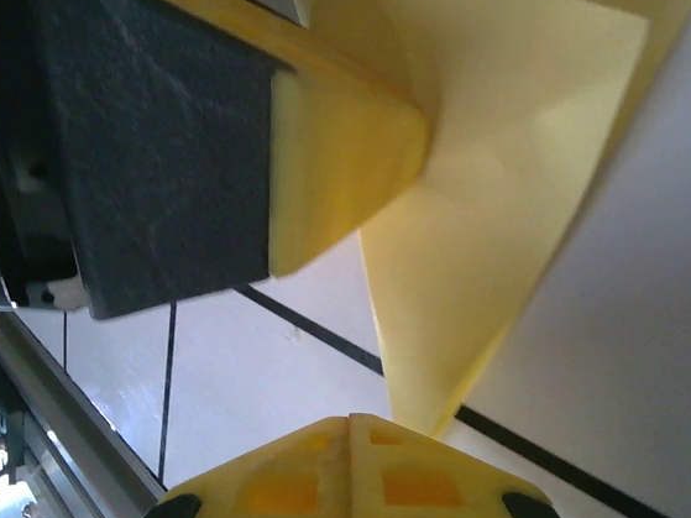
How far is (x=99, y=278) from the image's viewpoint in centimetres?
7.9

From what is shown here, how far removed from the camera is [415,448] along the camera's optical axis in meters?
0.075

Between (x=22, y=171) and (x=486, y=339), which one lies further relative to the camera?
(x=486, y=339)

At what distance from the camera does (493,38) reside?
3.54 inches

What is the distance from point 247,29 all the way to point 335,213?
33 millimetres

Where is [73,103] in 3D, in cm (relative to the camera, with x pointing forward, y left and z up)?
(6.4, 3.6, 2.1)

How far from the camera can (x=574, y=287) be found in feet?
0.280

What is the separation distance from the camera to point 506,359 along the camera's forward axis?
3.74 inches

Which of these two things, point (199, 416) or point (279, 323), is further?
point (199, 416)

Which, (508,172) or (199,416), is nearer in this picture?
(508,172)

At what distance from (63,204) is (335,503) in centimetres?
5.8

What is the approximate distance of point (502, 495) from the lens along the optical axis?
62 millimetres

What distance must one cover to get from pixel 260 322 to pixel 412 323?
5.3 cm

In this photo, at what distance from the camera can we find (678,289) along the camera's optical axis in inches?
2.97

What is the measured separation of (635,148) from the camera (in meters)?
0.077

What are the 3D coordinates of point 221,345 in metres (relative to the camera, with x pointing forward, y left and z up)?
(0.157, 0.040, -0.028)

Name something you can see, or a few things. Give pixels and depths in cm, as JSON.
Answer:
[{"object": "paper", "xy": [498, 183], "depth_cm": 9.2}]

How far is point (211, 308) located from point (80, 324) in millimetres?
116
